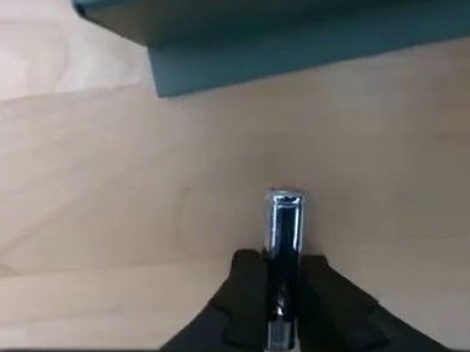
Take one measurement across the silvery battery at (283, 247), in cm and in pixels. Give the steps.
True span ≈ 4.0 cm
Opposite edges: (276, 351), (288, 190)
Apparent span = √((288 - 276)² + (351 - 190)²) = 161 px
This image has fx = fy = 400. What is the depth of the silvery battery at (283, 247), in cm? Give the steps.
Depth = focal length · true span / apparent span = 400 · 4.0 / 161 = 9.9 cm
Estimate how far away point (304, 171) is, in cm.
9.4
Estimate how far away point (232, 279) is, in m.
0.086
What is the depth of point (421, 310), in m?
0.103
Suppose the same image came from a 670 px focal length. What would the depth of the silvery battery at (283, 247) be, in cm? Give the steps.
Depth = focal length · true span / apparent span = 670 · 4.0 / 161 = 16.6 cm
